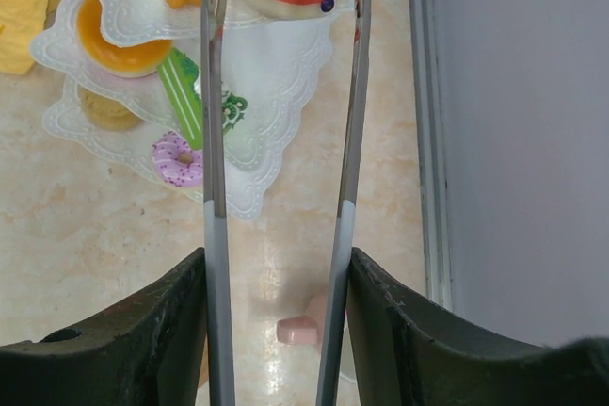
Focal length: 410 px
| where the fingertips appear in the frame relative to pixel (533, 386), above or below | Above. |
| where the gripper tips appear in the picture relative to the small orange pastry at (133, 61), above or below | Below. |
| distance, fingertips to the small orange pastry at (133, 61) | 226 mm. |
